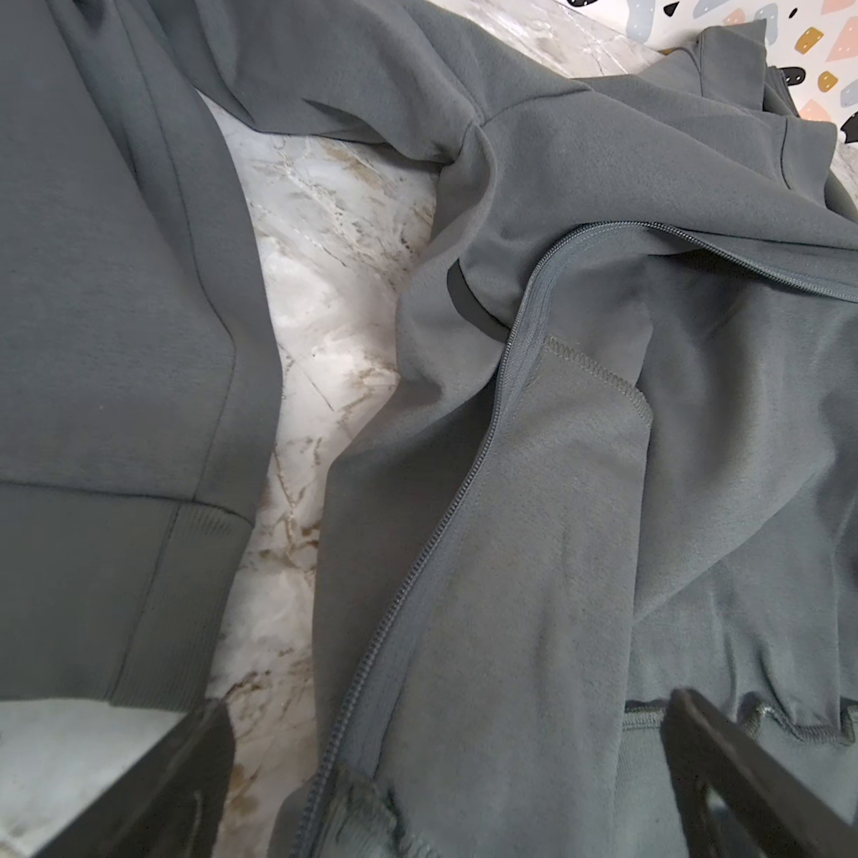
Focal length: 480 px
(1) Please estimate the fingertips' distance from the ribbed hem @ (x=5, y=591).
[A] 12.4 cm
[B] 18.1 cm
Solution: [A] 12.4 cm
(2) the zip @ (x=591, y=234) relative to the jaws, all three axes please
[A] 7.2 cm left, 7.2 cm down, 18.2 cm forward
[B] 7.2 cm left, 7.2 cm up, 18.2 cm forward
[C] 7.2 cm right, 7.2 cm up, 18.2 cm forward
[D] 7.2 cm right, 7.2 cm down, 18.2 cm forward
Solution: [C] 7.2 cm right, 7.2 cm up, 18.2 cm forward
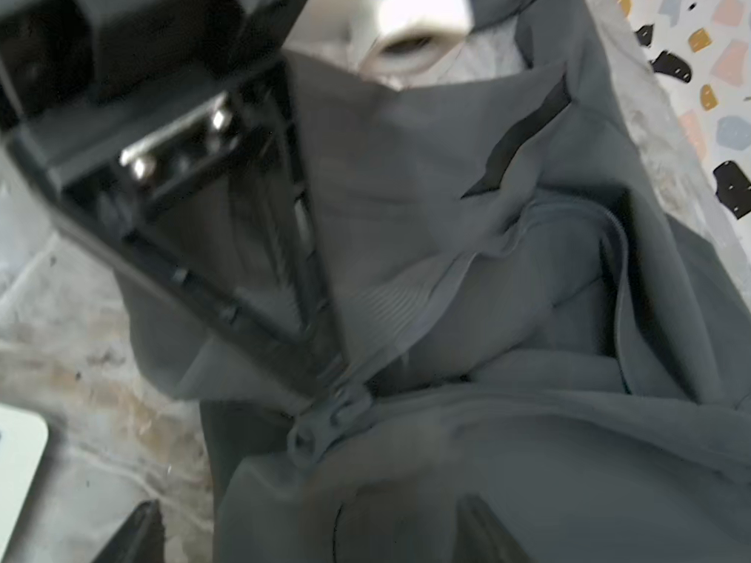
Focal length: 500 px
(3) Please estimate the fingertips' distance from the zip slider @ (x=329, y=418).
[A] 18.4 cm
[B] 11.1 cm
[C] 4.0 cm
[D] 6.6 cm
Solution: [C] 4.0 cm
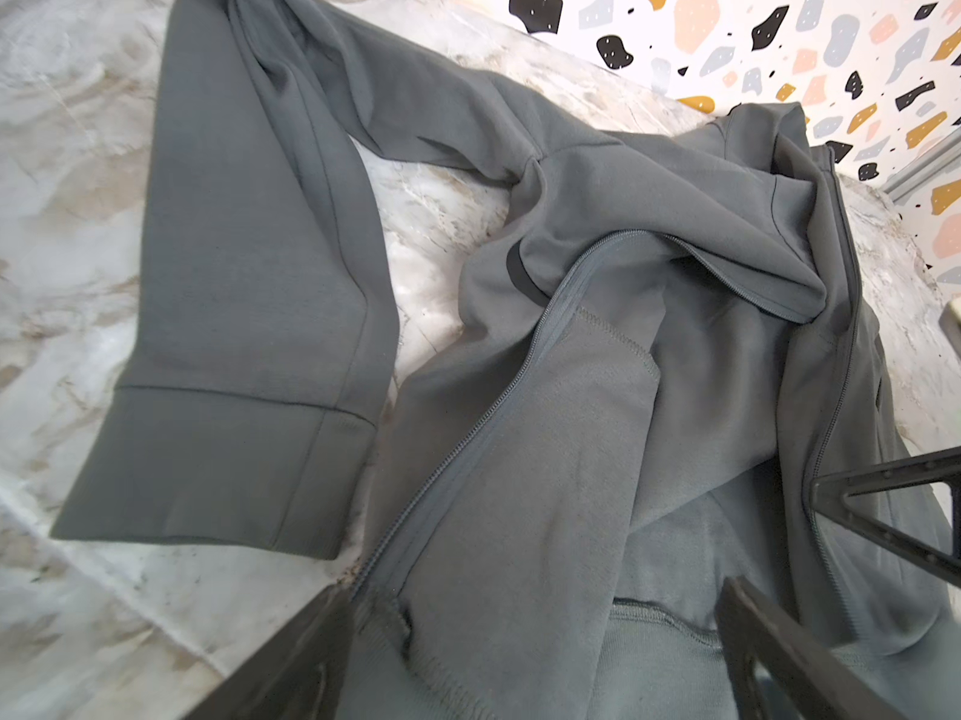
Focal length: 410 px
(4) Please estimate the fingertips' distance from the ribbed hem @ (x=203, y=466).
[A] 3.2 cm
[B] 14.0 cm
[C] 6.7 cm
[D] 29.2 cm
Solution: [B] 14.0 cm
